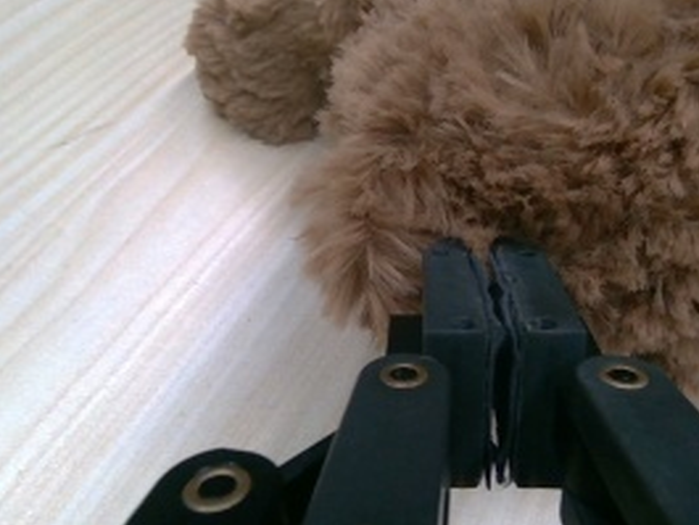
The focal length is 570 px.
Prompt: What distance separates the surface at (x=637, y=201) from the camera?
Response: 95 mm

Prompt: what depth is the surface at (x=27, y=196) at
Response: 208 mm

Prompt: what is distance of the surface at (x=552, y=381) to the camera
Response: 77 mm

